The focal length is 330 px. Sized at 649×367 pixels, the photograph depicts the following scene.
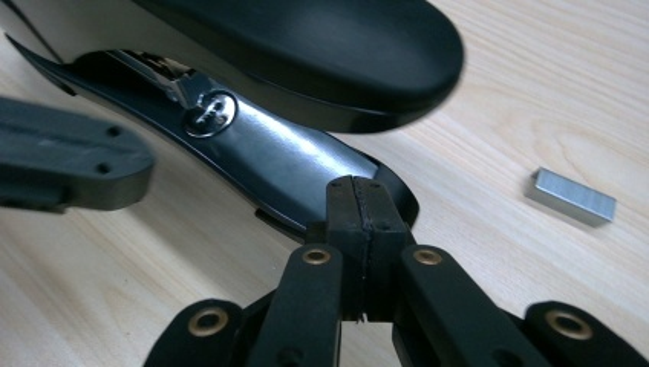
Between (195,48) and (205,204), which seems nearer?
(195,48)

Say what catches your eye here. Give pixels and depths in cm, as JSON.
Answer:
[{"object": "staple strip", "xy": [571, 198], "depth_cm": 14.9}]

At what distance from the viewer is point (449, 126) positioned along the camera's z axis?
0.18 meters

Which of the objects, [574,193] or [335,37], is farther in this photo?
[574,193]

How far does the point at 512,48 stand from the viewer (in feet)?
0.66

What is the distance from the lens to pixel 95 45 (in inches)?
4.65

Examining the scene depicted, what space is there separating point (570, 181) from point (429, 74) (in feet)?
0.43

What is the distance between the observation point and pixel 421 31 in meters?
0.07

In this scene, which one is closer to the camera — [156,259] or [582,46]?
[156,259]

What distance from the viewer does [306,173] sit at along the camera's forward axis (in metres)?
0.15

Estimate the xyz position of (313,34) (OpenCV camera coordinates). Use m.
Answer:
(-0.002, -0.030, 0.066)

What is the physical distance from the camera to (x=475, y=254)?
148mm

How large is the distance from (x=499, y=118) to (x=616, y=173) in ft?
0.20

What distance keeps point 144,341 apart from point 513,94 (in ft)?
0.72

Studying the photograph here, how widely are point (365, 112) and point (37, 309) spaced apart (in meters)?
0.16

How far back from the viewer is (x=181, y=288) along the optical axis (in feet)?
0.46

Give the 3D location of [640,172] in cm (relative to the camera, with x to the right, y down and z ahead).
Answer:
(15.9, -0.6, 16.6)

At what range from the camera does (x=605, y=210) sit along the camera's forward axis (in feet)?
0.48
